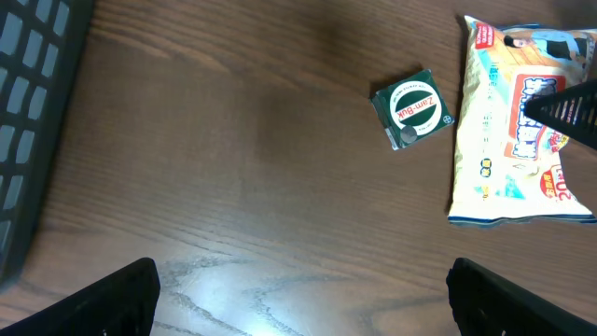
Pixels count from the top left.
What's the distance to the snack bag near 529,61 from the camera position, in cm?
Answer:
around 28.9cm
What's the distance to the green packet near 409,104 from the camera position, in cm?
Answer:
around 30.6cm
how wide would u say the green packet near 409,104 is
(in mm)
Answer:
around 66mm
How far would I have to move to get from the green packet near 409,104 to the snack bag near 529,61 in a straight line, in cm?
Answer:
around 11.9cm
